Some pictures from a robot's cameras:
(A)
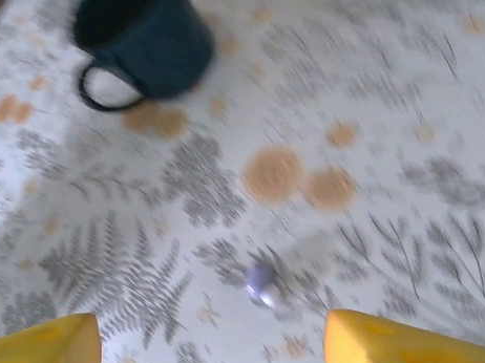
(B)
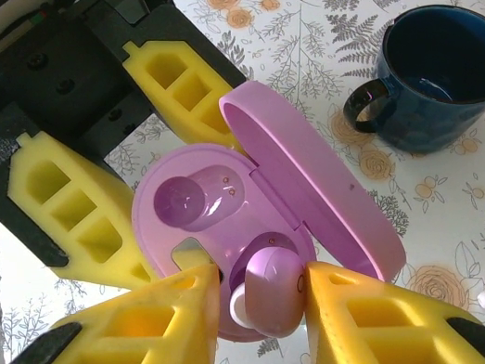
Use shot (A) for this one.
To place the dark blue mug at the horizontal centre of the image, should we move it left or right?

Right.

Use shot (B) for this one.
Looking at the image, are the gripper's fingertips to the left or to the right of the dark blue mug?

Left.

